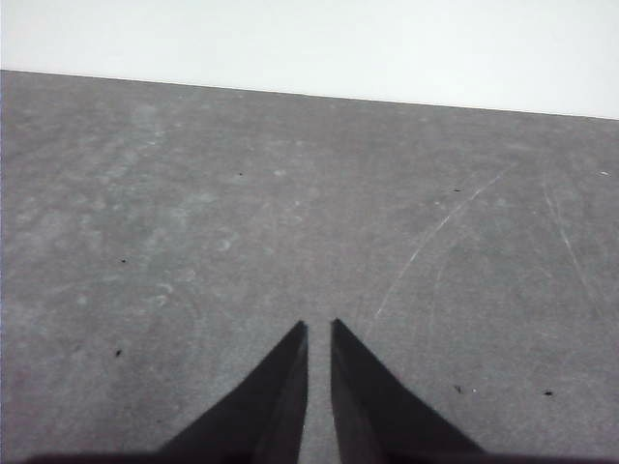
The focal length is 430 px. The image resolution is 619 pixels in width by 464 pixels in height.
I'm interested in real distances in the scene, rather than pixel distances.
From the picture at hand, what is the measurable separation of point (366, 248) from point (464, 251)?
8.4 cm

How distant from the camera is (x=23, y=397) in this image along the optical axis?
22.5cm

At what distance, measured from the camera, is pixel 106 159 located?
457 millimetres

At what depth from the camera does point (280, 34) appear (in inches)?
25.28

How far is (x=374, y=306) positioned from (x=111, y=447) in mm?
175

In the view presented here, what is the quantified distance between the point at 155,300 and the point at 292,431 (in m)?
0.221

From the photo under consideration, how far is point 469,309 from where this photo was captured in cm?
30.8

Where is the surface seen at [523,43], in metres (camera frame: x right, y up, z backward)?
(0.300, 0.272, -0.638)

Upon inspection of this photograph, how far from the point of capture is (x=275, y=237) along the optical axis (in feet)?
1.195

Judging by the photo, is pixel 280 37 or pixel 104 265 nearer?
pixel 104 265

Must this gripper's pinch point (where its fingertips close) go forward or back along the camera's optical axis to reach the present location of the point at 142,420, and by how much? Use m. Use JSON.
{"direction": "forward", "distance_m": 0.097}

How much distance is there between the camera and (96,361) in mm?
248

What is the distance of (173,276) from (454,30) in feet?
1.784

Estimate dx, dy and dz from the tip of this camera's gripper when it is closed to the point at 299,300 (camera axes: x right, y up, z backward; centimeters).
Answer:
(-1.3, -1.9, -18.0)

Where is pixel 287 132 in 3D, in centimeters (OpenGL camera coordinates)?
(-3.8, 12.5, -55.7)

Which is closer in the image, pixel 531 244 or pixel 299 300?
pixel 299 300

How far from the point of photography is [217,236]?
358 millimetres

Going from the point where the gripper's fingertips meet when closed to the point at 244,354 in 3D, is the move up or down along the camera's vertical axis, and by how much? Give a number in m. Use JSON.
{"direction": "down", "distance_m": 0.044}

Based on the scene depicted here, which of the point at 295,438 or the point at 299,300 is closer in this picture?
the point at 295,438

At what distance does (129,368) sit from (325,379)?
11.1 cm

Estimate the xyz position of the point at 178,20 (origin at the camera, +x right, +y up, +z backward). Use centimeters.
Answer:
(-20.1, 30.5, -63.6)

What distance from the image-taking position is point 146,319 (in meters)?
0.277

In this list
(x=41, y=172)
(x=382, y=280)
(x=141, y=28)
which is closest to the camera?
(x=382, y=280)

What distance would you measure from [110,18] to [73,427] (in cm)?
61.4

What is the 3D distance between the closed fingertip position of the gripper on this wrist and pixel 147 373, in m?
0.162

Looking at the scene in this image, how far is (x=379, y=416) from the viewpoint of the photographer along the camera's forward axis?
0.247ft

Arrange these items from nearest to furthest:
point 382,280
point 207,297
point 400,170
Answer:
point 207,297 < point 382,280 < point 400,170
